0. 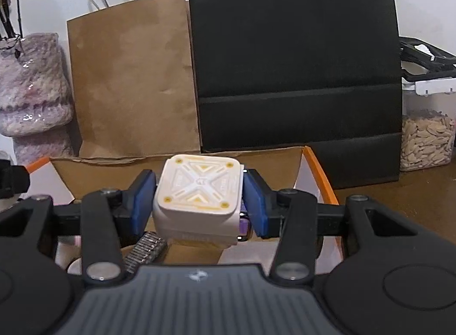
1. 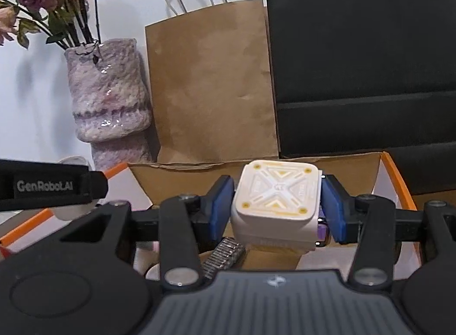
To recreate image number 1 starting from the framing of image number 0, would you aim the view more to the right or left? left
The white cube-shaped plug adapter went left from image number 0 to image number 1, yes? no
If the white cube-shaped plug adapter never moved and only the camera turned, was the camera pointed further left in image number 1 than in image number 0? yes
